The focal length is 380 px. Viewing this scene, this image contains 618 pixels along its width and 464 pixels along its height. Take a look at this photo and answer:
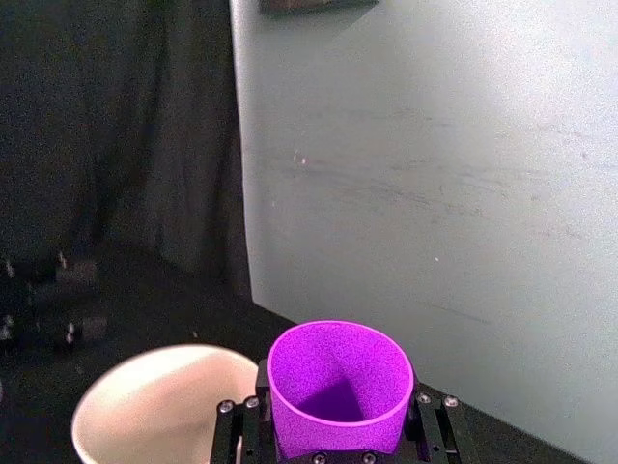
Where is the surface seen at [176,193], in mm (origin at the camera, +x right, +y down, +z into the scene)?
(-319, -93, 917)

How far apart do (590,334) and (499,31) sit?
48.7cm

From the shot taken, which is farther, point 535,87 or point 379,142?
point 379,142

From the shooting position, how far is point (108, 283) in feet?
2.069

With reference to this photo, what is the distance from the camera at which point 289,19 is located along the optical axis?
811 millimetres

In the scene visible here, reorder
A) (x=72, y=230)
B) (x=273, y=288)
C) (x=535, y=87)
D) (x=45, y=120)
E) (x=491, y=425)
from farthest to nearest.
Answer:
(x=273, y=288) > (x=72, y=230) > (x=45, y=120) > (x=535, y=87) > (x=491, y=425)

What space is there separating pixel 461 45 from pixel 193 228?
2.257 feet

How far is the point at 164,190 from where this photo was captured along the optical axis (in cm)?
90.5

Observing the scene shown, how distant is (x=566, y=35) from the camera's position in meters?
0.528

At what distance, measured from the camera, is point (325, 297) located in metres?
0.894

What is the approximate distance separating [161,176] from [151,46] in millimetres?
277

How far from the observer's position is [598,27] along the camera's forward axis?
506 millimetres

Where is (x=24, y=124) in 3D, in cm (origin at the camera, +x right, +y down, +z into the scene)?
(-52.5, -20.0, 69.6)

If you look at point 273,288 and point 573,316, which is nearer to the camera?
point 573,316

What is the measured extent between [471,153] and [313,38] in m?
0.403

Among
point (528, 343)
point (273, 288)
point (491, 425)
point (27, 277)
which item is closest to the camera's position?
point (27, 277)

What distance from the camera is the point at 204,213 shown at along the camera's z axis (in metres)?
0.926

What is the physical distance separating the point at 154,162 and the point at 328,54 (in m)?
0.455

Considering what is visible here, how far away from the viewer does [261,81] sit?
2.918ft

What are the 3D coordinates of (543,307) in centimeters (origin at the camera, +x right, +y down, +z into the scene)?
(38.1, 12.2, 61.3)

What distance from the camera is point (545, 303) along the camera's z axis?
0.610m

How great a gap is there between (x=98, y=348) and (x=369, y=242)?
51.8 cm

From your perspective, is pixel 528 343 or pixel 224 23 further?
pixel 224 23
